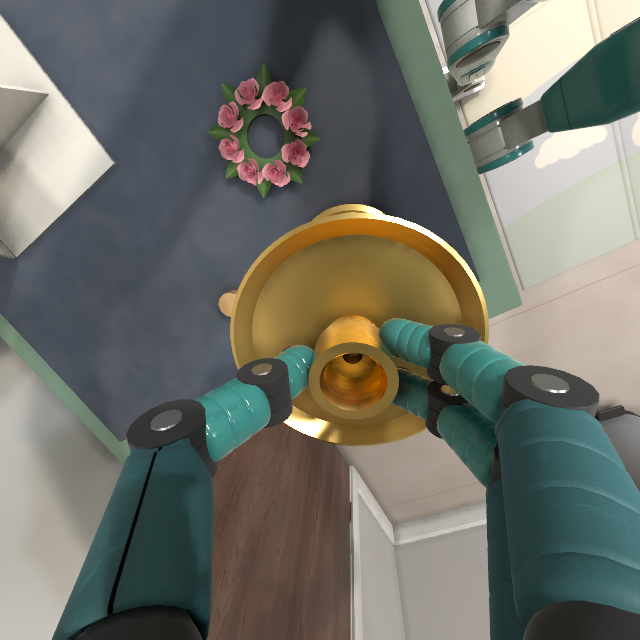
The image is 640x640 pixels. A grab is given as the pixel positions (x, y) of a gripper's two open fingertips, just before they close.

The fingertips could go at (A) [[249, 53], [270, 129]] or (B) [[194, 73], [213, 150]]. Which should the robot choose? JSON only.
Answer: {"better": "A", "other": "slips"}

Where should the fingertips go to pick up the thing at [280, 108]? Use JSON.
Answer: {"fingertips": [[241, 56], [262, 135]]}

